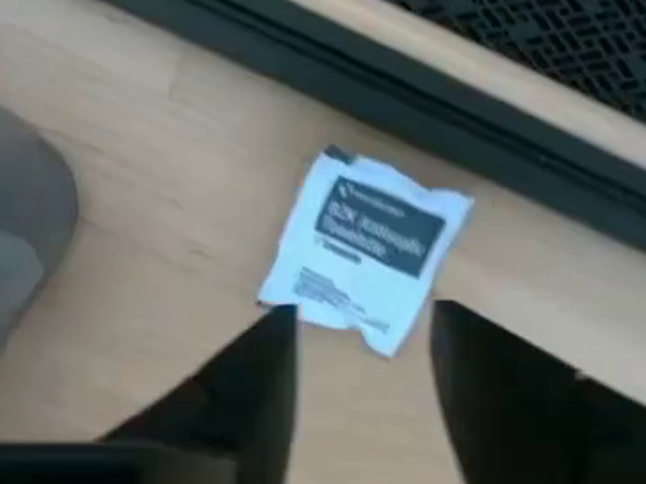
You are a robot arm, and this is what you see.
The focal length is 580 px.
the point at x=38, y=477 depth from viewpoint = 0.03 m
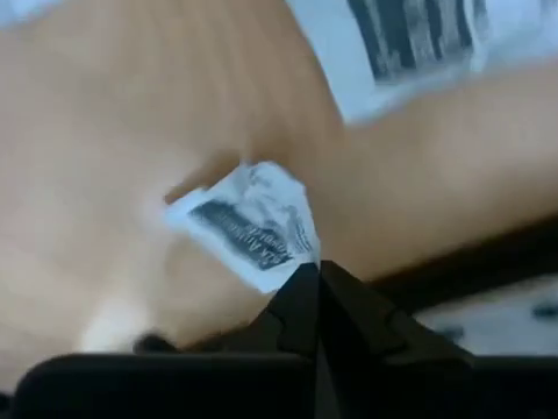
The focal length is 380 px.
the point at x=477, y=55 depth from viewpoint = 0.08 m
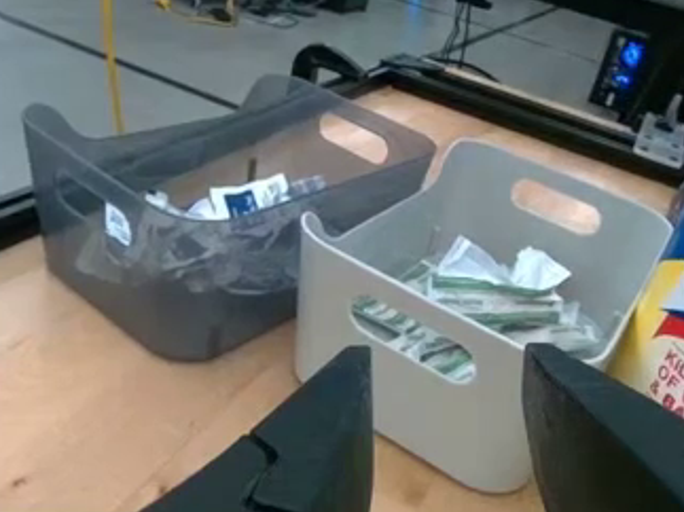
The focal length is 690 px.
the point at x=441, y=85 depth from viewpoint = 0.76 m
